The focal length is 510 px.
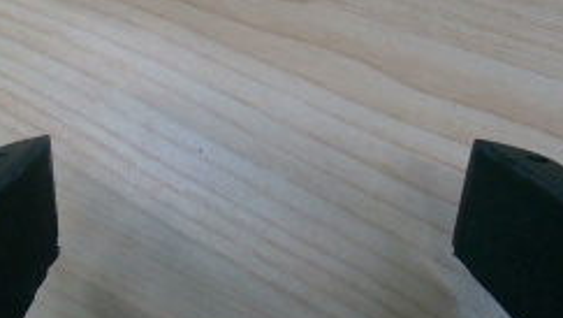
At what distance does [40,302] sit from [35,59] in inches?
2.85

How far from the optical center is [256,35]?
0.15 metres

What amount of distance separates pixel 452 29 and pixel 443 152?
0.04m

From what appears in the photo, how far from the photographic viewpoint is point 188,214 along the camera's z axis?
0.12 meters

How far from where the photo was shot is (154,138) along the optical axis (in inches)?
4.98

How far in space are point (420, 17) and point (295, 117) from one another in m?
0.05

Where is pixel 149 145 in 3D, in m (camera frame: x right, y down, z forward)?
(-0.034, -0.004, 0.126)

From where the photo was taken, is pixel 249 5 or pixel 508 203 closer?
pixel 508 203

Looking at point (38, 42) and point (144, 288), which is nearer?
point (144, 288)

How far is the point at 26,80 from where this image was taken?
5.27 inches

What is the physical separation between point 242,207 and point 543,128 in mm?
78

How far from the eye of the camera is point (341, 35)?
14.8 cm

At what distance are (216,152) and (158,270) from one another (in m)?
0.03

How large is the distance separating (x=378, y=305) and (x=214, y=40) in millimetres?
84

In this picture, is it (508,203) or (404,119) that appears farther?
(404,119)

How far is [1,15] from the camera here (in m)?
0.15

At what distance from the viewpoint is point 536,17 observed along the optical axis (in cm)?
15.5

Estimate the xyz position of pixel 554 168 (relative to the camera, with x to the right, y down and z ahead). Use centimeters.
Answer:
(4.2, 0.1, 8.6)

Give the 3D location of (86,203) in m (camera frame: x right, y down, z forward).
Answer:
(-0.047, 0.011, 0.116)

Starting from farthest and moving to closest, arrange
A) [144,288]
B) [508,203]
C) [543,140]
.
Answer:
[543,140] > [144,288] > [508,203]

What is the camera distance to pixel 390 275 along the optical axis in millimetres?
113

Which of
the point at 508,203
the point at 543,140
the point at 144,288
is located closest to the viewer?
the point at 508,203

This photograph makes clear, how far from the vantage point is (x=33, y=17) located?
14.7 centimetres
